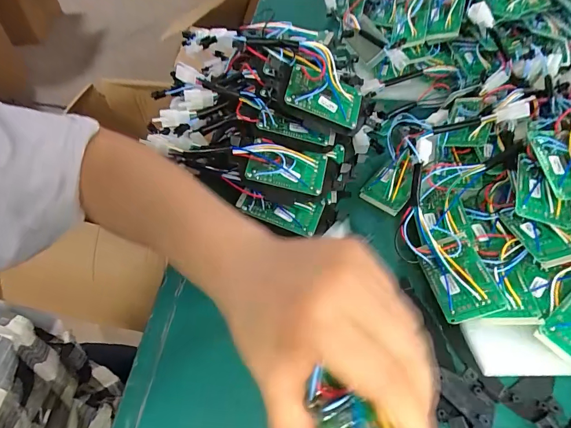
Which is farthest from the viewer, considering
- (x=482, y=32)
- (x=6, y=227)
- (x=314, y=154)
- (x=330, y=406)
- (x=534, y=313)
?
(x=482, y=32)

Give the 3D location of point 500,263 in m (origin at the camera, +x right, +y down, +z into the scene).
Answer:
(0.195, 0.045, 0.336)

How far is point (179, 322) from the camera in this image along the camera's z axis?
0.33 metres

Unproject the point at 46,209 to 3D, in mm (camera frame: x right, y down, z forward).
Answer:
(-184, -3, 284)

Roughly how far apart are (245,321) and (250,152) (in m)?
0.21

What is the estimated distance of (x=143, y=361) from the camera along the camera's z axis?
308mm

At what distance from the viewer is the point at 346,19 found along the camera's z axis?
580 millimetres

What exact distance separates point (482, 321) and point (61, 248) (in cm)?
71.8

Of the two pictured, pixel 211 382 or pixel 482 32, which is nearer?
pixel 211 382

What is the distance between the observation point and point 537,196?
13.73 inches

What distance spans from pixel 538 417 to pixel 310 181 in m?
0.27

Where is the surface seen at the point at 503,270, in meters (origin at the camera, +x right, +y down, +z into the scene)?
(0.196, 0.051, 0.331)

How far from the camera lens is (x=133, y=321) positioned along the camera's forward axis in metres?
0.76

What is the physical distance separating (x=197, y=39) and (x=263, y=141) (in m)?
0.17

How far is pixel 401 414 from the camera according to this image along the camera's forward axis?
15.3cm

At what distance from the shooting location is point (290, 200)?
369mm

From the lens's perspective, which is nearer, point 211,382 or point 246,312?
point 246,312

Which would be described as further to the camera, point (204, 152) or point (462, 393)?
point (204, 152)

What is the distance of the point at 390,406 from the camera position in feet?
0.50

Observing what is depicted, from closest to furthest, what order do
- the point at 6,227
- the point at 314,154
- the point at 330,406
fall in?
1. the point at 330,406
2. the point at 6,227
3. the point at 314,154

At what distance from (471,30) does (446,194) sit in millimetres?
294

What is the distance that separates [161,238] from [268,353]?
4.68 inches

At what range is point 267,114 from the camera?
37.9cm
